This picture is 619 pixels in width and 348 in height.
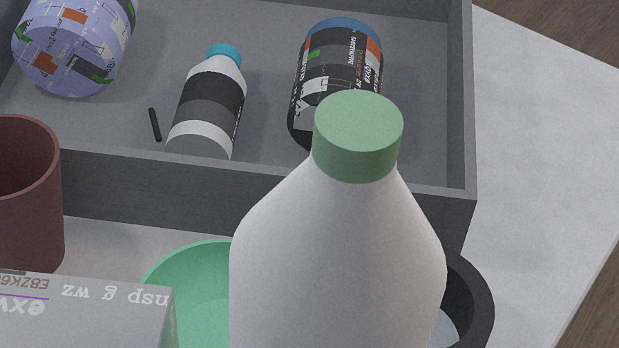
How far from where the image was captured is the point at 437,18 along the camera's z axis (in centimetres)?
83.1

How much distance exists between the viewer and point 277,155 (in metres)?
0.70

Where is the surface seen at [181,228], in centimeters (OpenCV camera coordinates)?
(-9.6, 4.1, 64.3)

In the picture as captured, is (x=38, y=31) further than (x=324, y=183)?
Yes

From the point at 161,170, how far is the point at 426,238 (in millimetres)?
310

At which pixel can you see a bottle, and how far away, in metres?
(209, 106), 0.660 metres

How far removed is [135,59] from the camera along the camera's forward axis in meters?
0.77

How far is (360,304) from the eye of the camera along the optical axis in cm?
30.9

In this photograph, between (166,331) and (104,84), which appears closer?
(166,331)

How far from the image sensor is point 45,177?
1.753 feet

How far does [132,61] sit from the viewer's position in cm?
76.6

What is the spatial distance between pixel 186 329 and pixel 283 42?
32.0 cm

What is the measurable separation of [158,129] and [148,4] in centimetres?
17.6

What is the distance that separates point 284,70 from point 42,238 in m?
0.29

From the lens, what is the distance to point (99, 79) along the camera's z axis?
0.70m

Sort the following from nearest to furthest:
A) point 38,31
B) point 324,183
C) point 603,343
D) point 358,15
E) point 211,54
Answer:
point 324,183
point 38,31
point 211,54
point 358,15
point 603,343

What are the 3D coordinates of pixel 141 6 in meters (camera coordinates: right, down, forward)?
(-0.161, -0.161, 0.821)

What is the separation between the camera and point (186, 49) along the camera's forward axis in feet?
2.57
